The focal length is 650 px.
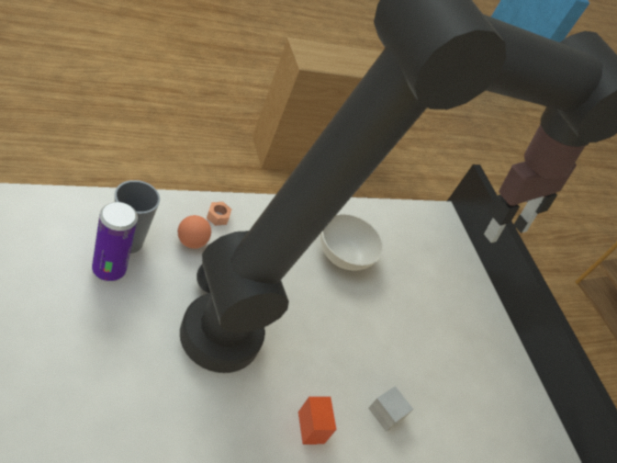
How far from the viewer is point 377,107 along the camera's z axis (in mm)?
680

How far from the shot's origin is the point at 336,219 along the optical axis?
1.216 meters

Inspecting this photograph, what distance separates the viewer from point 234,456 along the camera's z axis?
90.1 centimetres

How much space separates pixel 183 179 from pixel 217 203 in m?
1.117

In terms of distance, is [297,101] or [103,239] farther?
[297,101]

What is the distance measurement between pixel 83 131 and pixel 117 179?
0.785 ft

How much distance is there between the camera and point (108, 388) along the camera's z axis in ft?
2.970

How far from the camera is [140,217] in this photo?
986 millimetres

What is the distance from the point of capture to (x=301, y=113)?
2240 mm

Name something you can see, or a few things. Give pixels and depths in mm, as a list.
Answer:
- nut (221, 209): 1178 mm
- bowl (352, 242): 1237 mm
- block (390, 408): 992 mm
- can (114, 241): 939 mm

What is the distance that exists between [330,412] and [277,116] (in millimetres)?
1490

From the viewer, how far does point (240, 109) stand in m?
2.594

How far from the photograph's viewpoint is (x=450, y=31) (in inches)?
23.50

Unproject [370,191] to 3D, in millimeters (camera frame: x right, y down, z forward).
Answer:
(243, -157, 2534)

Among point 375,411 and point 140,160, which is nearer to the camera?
point 375,411

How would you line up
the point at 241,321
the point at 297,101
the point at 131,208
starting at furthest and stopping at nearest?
the point at 297,101 > the point at 131,208 > the point at 241,321

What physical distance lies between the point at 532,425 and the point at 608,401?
5.11 inches

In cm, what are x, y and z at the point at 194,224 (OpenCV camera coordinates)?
(-18.9, -1.1, 107.3)
